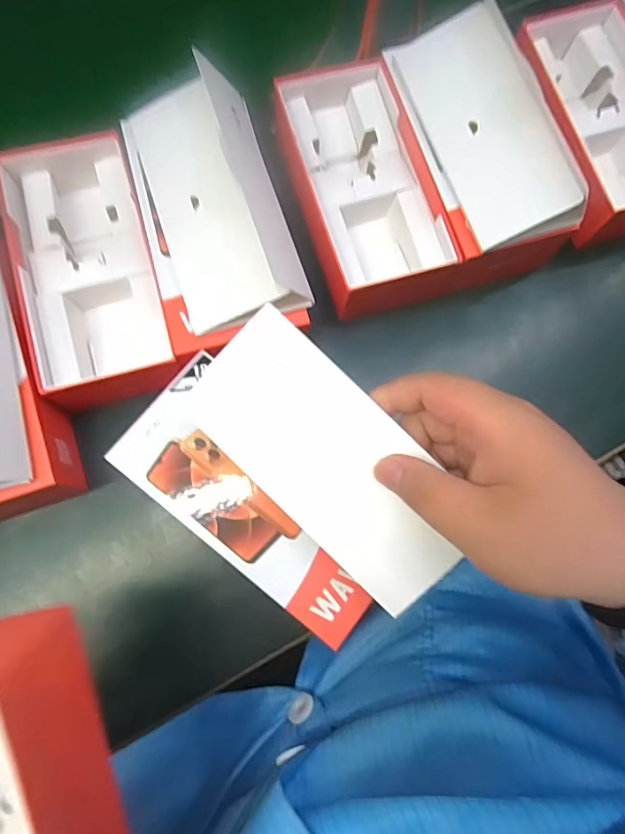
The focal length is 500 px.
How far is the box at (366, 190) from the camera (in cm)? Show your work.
Edge pixels: (325, 69), (404, 305)
Physical size ≈ 19.3 cm
Apparent size = √((404 - 325)² + (305 - 69)²) = 249 px
Distance from the camera = focal length · physical size / apparent size = 500 · 19.3 / 249 = 38.8 cm
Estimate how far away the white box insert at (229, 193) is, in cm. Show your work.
Edge pixels: (193, 48), (285, 312)
Physical size ≈ 18.3 cm
Apparent size = √((285 - 193)² + (312 - 48)²) = 280 px
Distance from the camera = focal length · physical size / apparent size = 500 · 18.3 / 280 = 32.7 cm
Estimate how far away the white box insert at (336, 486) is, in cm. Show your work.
Edge pixels: (223, 348), (448, 573)
Physical size ≈ 17.1 cm
Apparent size = √((448 - 223)² + (573 - 348)²) = 318 px
Distance from the camera = focal length · physical size / apparent size = 500 · 17.1 / 318 = 26.9 cm
